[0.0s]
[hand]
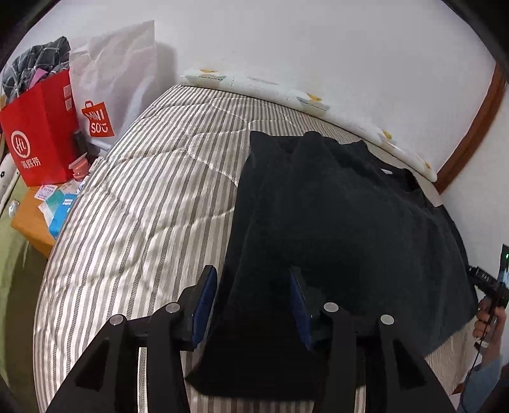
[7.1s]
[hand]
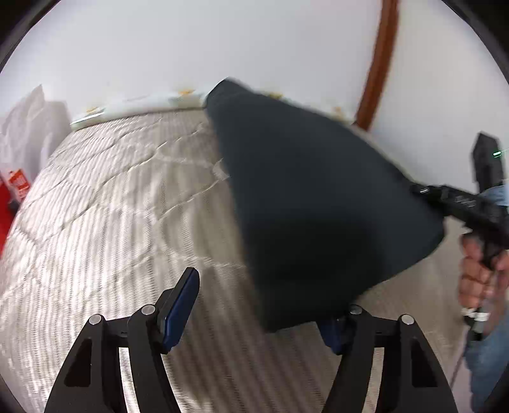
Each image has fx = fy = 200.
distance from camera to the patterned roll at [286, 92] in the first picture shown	34.3 centimetres
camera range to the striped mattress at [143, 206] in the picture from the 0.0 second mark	15.4 centimetres
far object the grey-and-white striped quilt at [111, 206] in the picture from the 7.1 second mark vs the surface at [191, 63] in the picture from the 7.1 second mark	the surface at [191, 63] in the picture from the 7.1 second mark
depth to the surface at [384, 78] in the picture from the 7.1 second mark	45.3 centimetres
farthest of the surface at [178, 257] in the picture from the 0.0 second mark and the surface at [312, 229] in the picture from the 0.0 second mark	the surface at [312, 229] in the picture from the 0.0 second mark
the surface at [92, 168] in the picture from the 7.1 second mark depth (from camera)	19.9 centimetres
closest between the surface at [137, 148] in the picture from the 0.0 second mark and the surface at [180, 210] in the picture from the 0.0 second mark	the surface at [180, 210] in the picture from the 0.0 second mark
